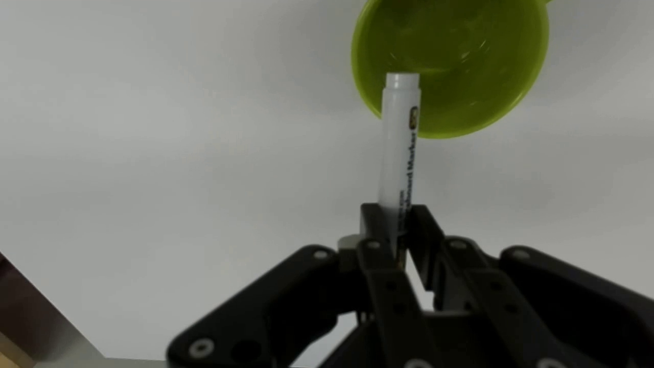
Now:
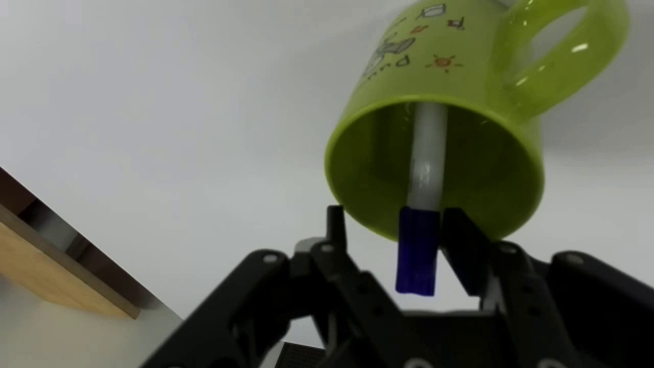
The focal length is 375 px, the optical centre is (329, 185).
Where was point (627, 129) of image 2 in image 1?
[560, 72]
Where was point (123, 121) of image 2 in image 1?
[84, 75]
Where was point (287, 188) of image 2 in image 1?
[256, 152]
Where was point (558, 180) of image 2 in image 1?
[507, 127]
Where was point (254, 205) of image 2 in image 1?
[217, 176]
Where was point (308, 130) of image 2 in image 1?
[287, 80]
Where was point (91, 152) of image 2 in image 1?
[33, 117]
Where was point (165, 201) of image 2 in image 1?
[113, 179]
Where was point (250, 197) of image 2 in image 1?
[214, 165]
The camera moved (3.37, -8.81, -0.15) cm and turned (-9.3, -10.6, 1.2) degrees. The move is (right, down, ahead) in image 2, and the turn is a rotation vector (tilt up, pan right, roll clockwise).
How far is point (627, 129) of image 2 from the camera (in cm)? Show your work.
Match in image 1: (560, 72)
Lens distortion: small
With the camera's turn undone = (560, 72) rotated by (9.3, 10.6, -1.2) degrees = (689, -30)
Disparity in y = -30 - 129 = -159 px
Pixels from centre = -30 - 185 = -215 px
Depth = (focal length * move down - pixels from centre * move ahead) / disparity = (375 * (-8.81) - (-215) * (-0.15)) / (-159) = (-3303.75 - 32.25) / (-159) = -3336 / (-159) = 21.0 cm
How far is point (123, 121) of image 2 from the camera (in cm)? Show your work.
Match in image 1: (84, 75)
Lens distortion: small
With the camera's turn undone = (84, 75) rotated by (9.3, 10.6, -1.2) degrees = (160, 24)
Disparity in y = 24 - 121 = -97 px
Pixels from centre = 24 - 185 = -161 px
Depth = (focal length * move down - pixels from centre * move ahead) / disparity = (375 * (-8.81) - (-161) * (-0.15)) / (-97) = (-3303.75 - 24.15) / (-97) = -3327.9 / (-97) = 34.3 cm
